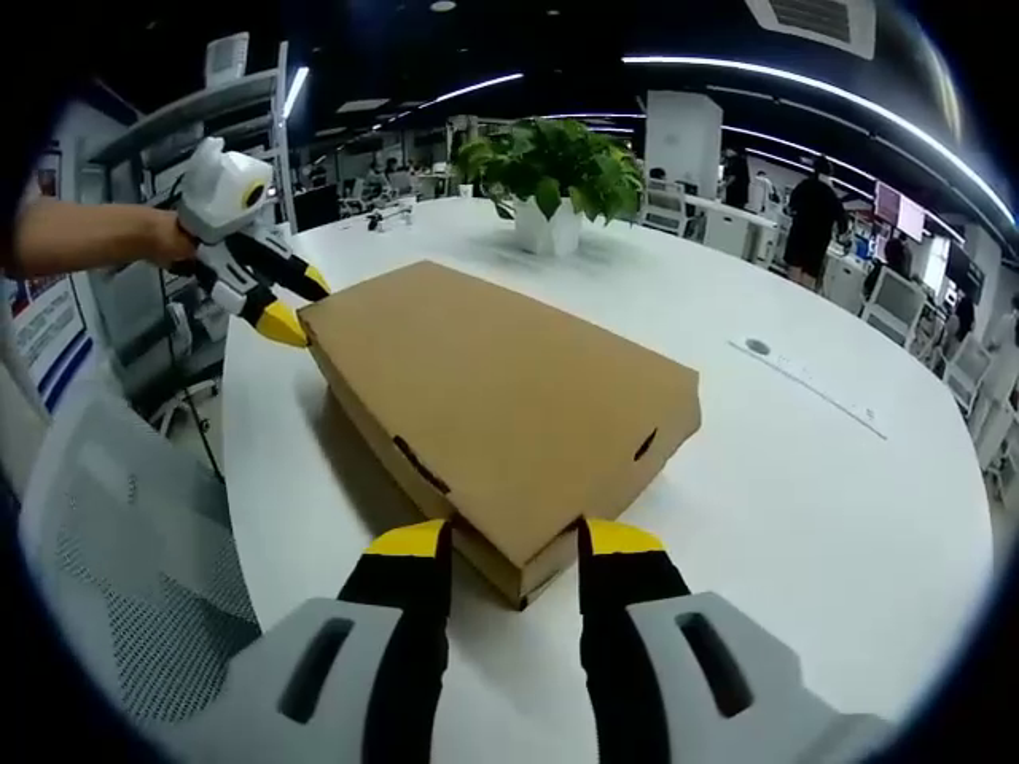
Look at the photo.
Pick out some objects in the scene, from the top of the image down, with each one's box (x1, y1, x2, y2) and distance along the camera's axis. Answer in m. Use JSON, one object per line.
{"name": "white pillar", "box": [645, 91, 723, 199], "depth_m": 3.694}
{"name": "green potted plant", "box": [455, 119, 643, 255], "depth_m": 0.519}
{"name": "gray mesh chair", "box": [388, 170, 412, 196], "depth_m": 5.213}
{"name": "gray mesh chair", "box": [642, 180, 685, 237], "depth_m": 2.671}
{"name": "black monitor", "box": [295, 185, 339, 231], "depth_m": 2.069}

